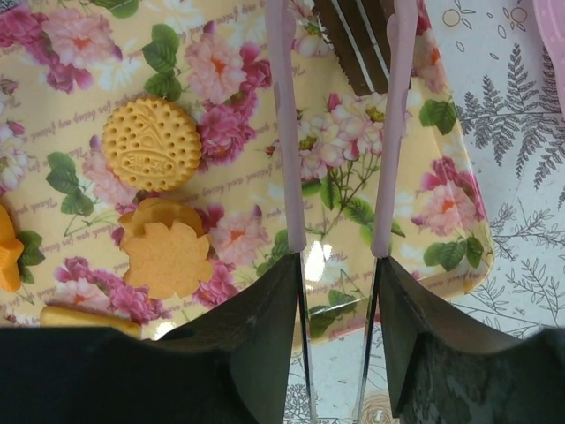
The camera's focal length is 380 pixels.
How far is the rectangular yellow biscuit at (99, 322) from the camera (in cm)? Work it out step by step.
Physical span ≈ 5.6 cm
Endpoints: (41, 315), (141, 327)
Span in pixels = √((141 − 41)² + (327 − 315)²) = 101 px
Distance from the camera = focal length × physical span ÷ span in pixels = 380 × 5.6 ÷ 101 = 21.1 cm
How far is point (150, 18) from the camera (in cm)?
18.8
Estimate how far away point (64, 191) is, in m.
0.21
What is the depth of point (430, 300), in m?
0.10
